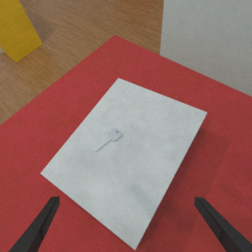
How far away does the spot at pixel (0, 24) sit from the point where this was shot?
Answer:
about 1256 mm
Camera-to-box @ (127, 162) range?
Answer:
about 282 mm
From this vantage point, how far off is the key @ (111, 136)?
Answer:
about 303 mm
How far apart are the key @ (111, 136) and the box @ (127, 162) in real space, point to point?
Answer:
about 51 mm
